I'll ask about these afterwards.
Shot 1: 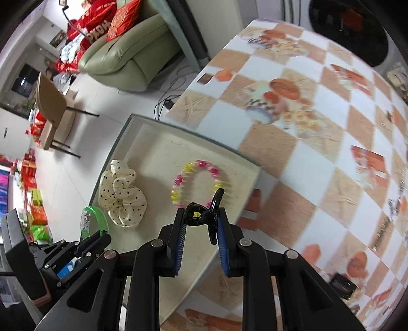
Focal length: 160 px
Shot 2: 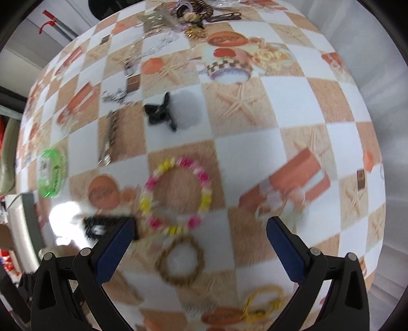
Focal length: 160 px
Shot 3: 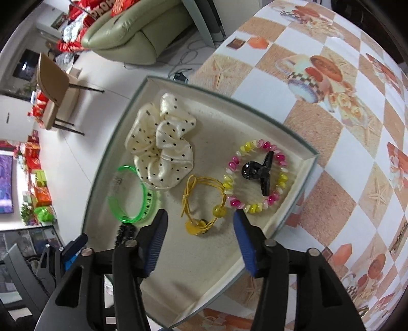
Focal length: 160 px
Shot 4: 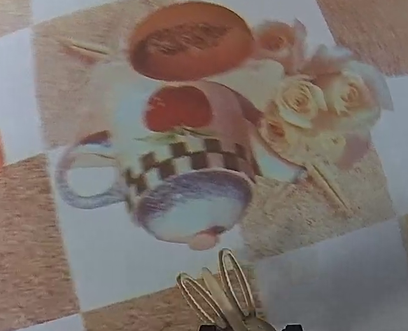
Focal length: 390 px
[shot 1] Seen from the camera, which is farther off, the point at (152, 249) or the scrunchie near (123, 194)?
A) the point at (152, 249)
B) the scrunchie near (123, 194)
B
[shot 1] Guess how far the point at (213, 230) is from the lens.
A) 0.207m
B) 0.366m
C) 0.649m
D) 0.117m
D
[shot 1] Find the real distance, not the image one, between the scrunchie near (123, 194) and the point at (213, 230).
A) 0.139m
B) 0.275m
A
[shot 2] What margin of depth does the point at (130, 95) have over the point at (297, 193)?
0.026m
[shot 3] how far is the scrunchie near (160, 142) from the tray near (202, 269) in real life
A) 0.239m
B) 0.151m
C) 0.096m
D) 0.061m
B
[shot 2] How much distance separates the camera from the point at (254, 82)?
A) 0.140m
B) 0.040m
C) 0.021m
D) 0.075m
A
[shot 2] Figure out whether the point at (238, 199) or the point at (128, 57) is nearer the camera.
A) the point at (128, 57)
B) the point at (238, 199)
B
